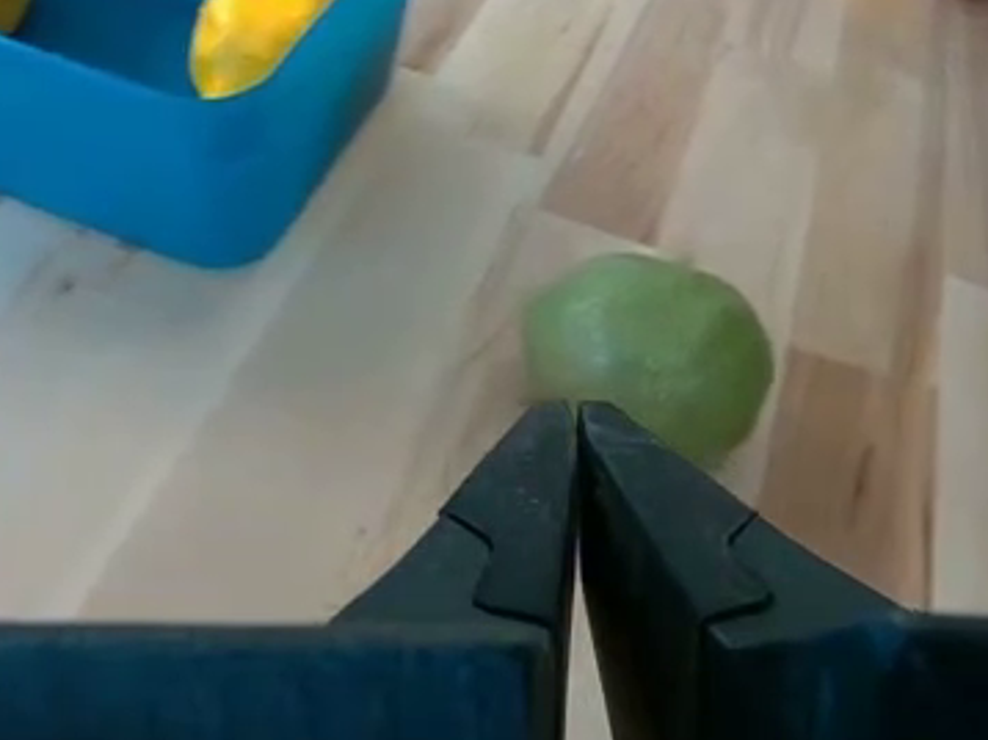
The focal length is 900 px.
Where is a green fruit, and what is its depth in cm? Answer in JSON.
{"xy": [644, 329], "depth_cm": 20.2}
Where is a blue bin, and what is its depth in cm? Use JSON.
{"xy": [56, 114], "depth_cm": 20.7}
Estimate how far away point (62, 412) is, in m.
0.214
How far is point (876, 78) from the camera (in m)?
0.342
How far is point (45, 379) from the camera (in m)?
0.219
